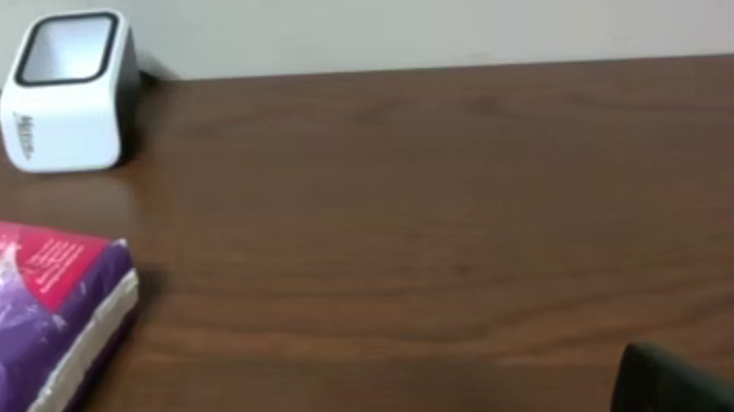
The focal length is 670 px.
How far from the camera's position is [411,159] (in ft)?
1.56

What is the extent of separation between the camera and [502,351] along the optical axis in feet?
1.08

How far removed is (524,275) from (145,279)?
20.9 cm

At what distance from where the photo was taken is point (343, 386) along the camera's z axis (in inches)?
12.25

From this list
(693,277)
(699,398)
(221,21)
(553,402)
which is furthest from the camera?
(221,21)

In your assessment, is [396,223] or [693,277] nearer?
[693,277]

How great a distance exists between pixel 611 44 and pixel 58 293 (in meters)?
0.49

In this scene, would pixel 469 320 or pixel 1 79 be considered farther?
pixel 1 79

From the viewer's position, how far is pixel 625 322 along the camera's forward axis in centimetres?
34.5

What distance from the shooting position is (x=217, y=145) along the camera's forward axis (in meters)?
0.50

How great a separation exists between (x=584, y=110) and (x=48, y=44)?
0.41m

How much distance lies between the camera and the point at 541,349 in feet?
1.08

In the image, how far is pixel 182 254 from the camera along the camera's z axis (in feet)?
1.28

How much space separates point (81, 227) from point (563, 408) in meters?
0.30

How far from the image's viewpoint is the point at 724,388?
8.6cm

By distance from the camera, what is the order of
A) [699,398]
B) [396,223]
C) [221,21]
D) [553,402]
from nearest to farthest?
1. [699,398]
2. [553,402]
3. [396,223]
4. [221,21]

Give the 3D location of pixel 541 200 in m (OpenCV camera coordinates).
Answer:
(0.104, -0.004, 0.429)

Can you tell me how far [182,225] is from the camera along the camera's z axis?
41.3cm

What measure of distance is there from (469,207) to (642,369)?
33.0 centimetres

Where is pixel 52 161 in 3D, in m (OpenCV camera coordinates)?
(-0.230, -0.032, 0.460)

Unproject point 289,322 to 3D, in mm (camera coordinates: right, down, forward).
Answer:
(-41, 60, 344)

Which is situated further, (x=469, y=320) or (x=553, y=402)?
(x=469, y=320)

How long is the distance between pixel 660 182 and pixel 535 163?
7.4 centimetres
